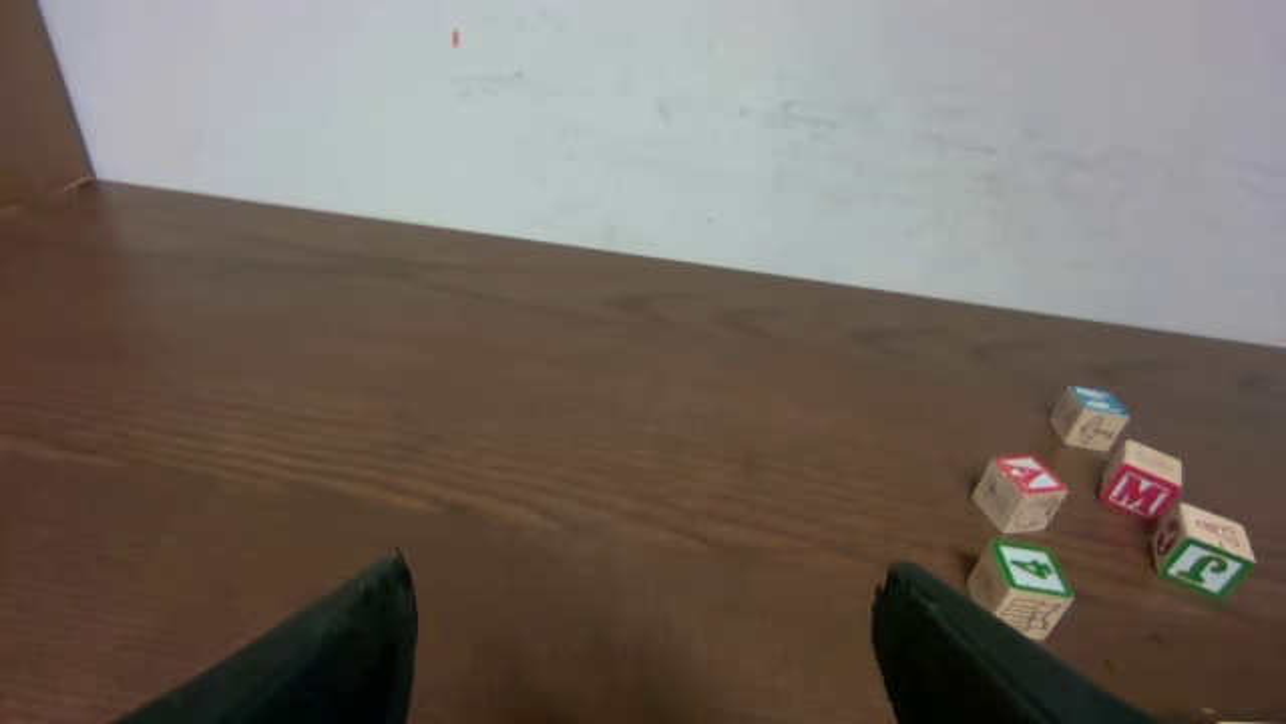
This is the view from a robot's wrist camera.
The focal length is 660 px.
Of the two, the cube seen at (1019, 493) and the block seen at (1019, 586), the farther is the cube.
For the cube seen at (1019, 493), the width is 4.4 cm.
